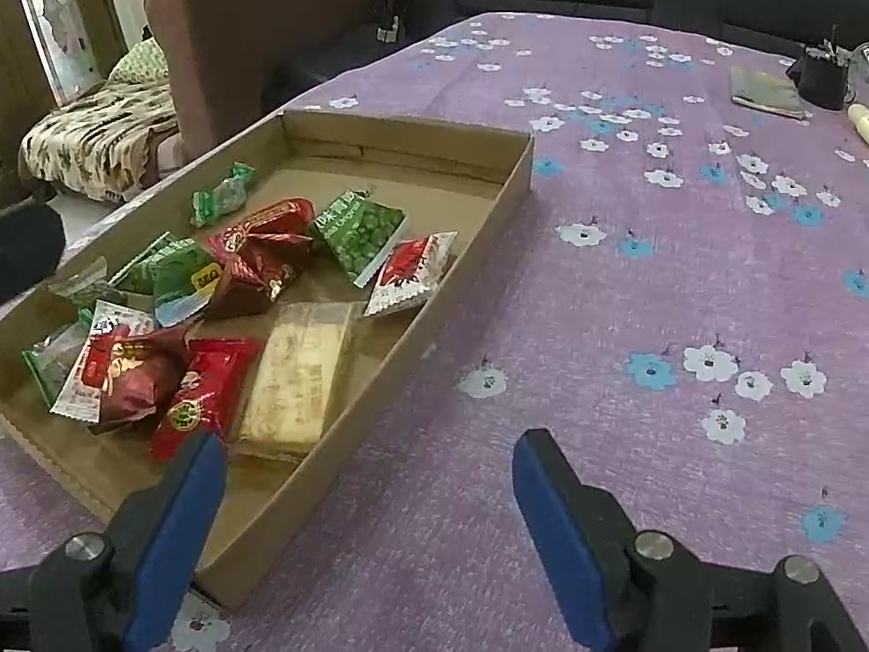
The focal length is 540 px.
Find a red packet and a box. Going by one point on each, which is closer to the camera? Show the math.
Red packet: at (209, 392), depth ~ 20.5 cm
Box: at (458, 178), depth ~ 34.6 cm
Compare the depths: 20.5 < 34.6
Closer: red packet
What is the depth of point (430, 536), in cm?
17.1
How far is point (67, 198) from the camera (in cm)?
238.4
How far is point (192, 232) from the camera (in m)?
0.35
